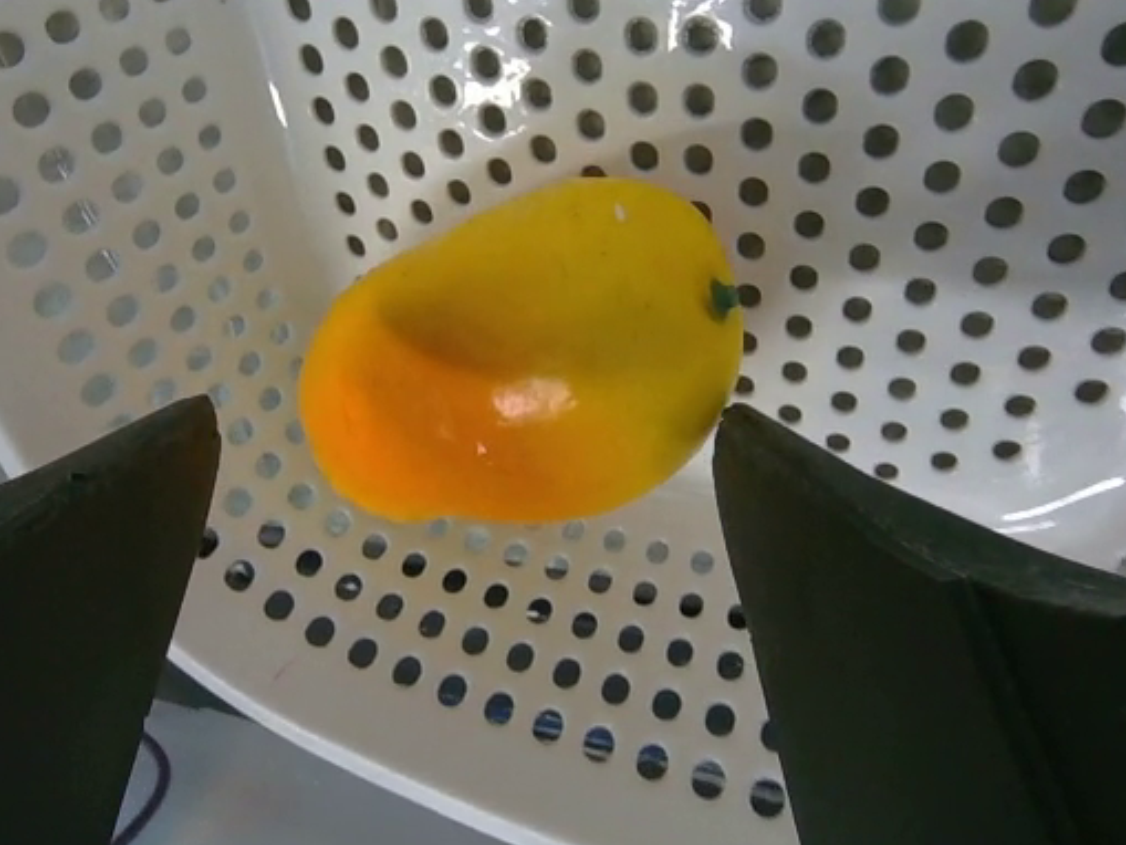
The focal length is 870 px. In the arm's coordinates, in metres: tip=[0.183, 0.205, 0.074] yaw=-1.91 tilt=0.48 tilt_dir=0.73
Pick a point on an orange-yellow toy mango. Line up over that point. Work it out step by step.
Orange-yellow toy mango: at (520, 355)
Spot straight below the gripper: (459, 423)
Error right in the picture ≈ 0.009 m
Error up in the picture ≈ 0.014 m
Picture right, in the arm's axes = (cos(yaw), sin(yaw)) = (cos(-1.91), sin(-1.91)) = (-0.333, -0.943)
Picture up, in the arm's axes = (-sin(yaw), cos(yaw)) = (0.943, -0.333)
Move = error right * picture right + error up * picture up = 0.009 * (-0.333, -0.943) + 0.014 * (0.943, -0.333) = (0.010, -0.013) m
New position = tip + move = (0.183, 0.205) + (0.010, -0.013) = (0.193, 0.192) m
Distance to move = sqrt(0.010^2 + (-0.013)^2) = 0.016 m
Lined up before the move (within 0.02 m)? 0.016 < 0.02, so yes
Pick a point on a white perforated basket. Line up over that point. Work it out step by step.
White perforated basket: at (874, 14)
Spot straight below the gripper: (459, 423)
Error right in the picture ≈ 0.047 m
Error up in the picture ≈ 0.058 m
Picture right, in the arm's axes = (cos(yaw), sin(yaw)) = (cos(-1.91), sin(-1.91)) = (-0.333, -0.943)
Picture up, in the arm's axes = (-sin(yaw), cos(yaw)) = (0.943, -0.333)
Move = error right * picture right + error up * picture up = 0.047 * (-0.333, -0.943) + 0.058 * (0.943, -0.333) = (0.039, -0.064) m
New position = tip + move = (0.183, 0.205) + (0.039, -0.064) = (0.222, 0.141) m
Distance to move = sqrt(0.039^2 + (-0.064)^2) = 0.075 m
Lined up before the move (within 0.02 m)? 0.075 >= 0.02, so no
